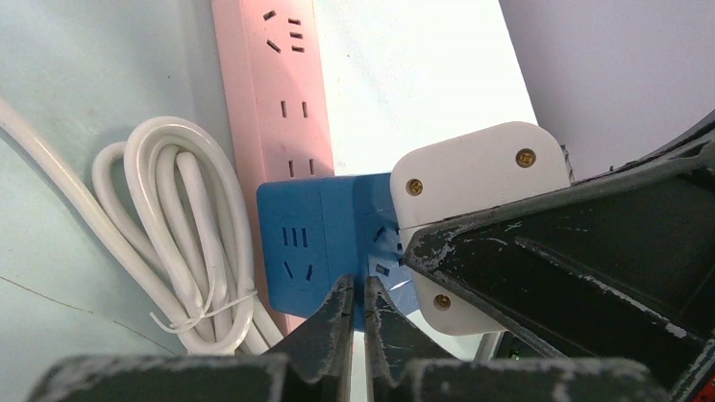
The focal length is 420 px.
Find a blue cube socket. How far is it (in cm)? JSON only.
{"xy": [331, 233], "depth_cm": 15.3}
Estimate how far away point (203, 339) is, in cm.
17.0
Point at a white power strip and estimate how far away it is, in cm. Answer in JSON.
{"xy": [497, 165], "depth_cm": 12.7}
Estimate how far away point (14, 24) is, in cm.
14.3
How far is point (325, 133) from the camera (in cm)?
21.3
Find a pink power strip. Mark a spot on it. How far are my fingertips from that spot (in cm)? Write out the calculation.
Where the fingertips would meet: at (358, 284), depth ≈ 14.9 cm
Pink power strip: at (265, 28), depth ≈ 18.6 cm
Forward = object depth - fingertip depth = 18.6 - 14.9 = 3.7 cm
Right of the fingertips ≈ -4.3 cm
Down from the fingertips ≈ -11.1 cm
Distance = √(forward² + right² + down²) = √(3.7² + (-4.3)² + (-11.1)²) = 12.5 cm
